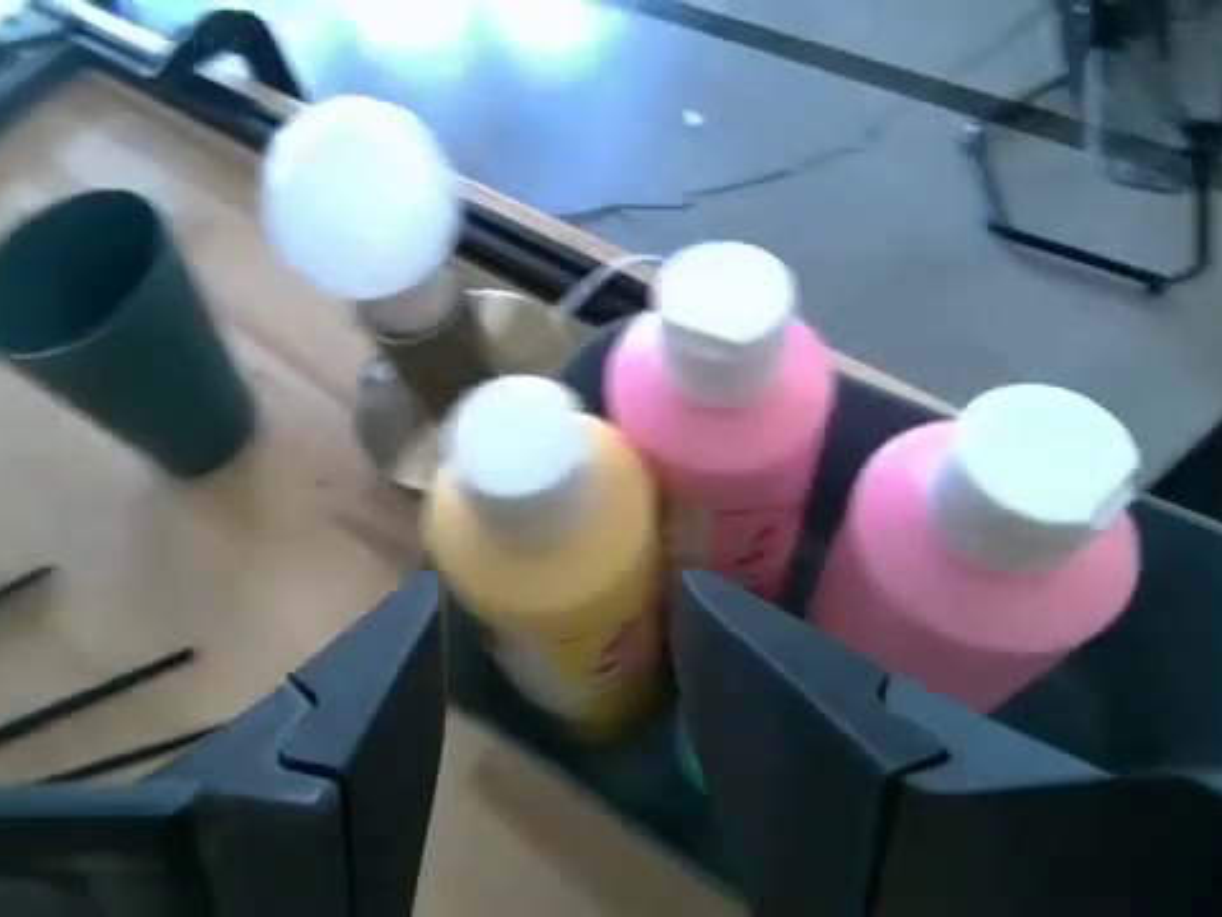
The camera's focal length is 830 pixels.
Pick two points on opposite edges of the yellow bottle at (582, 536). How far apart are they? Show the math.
Actual span ≈ 4.6 cm
Opposite edges: (472, 612), (653, 488)
Apparent span = √((653 - 472)² + (612 - 488)²) = 219 px
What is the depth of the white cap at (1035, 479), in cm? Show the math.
Actual span ≈ 3.2 cm
Opposite edges: (1001, 568), (1070, 392)
Apparent span = √((1070 - 1001)² + (568 - 392)²) = 189 px
Depth = focal length · actual span / apparent span = 830 · 3.2 / 189 = 14.1 cm
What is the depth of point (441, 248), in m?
0.251
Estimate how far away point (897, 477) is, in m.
0.161
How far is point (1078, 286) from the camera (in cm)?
128.7
